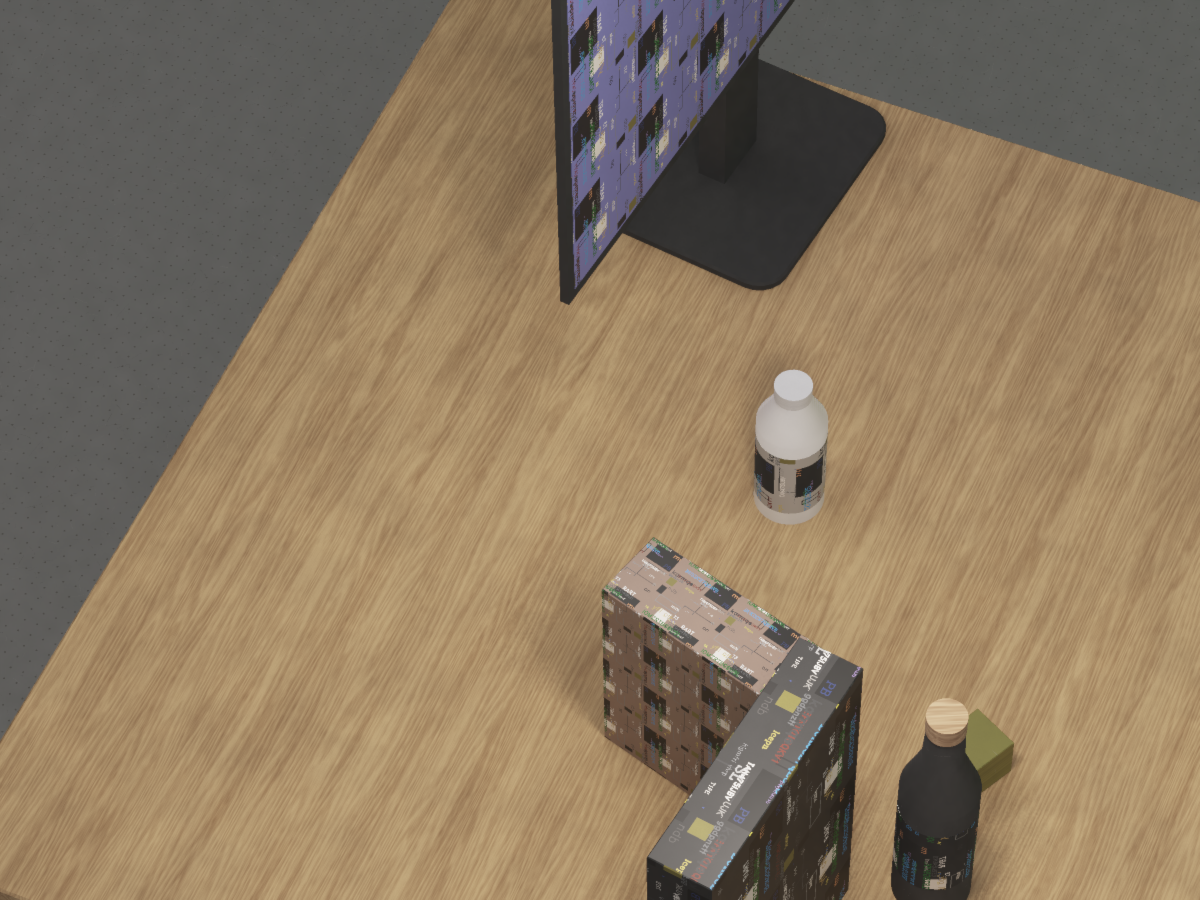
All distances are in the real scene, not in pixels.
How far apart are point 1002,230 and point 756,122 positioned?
226 millimetres

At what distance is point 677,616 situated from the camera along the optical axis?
3138 millimetres

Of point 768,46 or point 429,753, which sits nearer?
point 429,753

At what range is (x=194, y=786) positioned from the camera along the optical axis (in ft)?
10.81

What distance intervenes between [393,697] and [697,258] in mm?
487

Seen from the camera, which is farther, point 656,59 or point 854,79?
point 854,79

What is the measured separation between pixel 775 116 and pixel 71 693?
79.9 centimetres

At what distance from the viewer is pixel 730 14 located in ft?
11.25

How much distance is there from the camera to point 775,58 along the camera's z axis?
4.95 meters

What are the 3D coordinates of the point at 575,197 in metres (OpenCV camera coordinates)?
(-0.019, -0.192, 3.285)

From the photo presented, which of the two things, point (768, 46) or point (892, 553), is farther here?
point (768, 46)

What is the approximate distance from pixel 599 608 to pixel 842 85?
5.413 feet

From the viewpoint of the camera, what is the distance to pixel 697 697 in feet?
10.39

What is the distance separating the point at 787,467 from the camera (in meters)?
3.37

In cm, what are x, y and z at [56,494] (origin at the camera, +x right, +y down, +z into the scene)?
(-57.8, 4.7, 459.6)

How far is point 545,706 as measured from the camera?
333.3 cm

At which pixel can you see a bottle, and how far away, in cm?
[937,812], 310.4 cm

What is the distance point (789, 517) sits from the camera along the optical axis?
11.233ft
